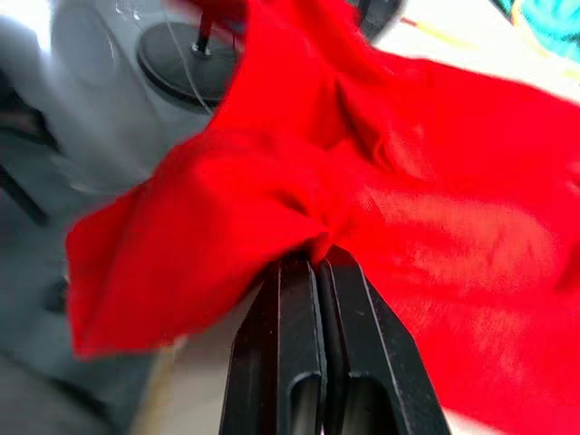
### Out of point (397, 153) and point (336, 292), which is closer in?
point (336, 292)

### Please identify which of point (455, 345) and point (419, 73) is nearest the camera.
point (455, 345)

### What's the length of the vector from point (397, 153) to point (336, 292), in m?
around 0.086 metres

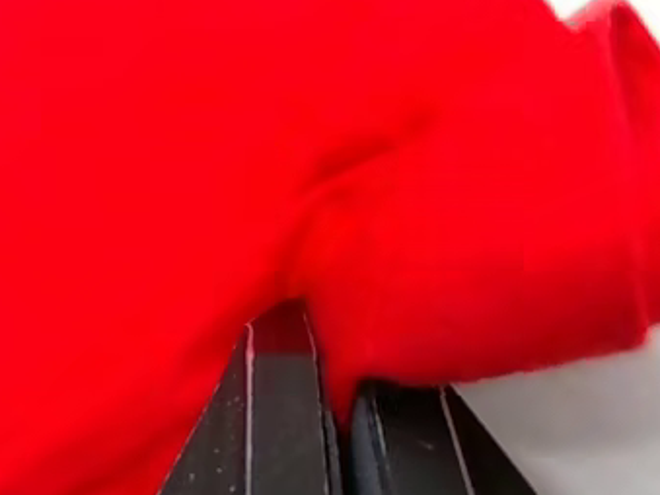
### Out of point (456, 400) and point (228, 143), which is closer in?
point (456, 400)

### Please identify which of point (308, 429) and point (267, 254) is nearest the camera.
point (308, 429)

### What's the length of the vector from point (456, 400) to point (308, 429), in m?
around 0.014 metres

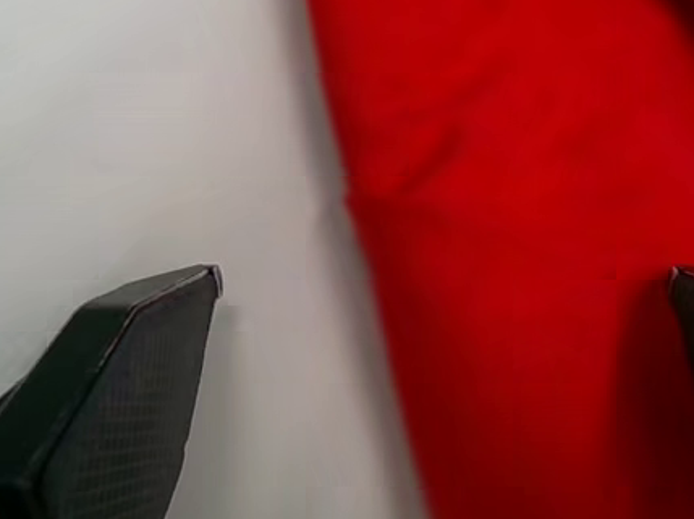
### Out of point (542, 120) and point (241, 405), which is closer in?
point (241, 405)

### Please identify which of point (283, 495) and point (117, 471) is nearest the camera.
point (117, 471)

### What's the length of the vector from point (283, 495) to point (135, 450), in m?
around 0.027 metres

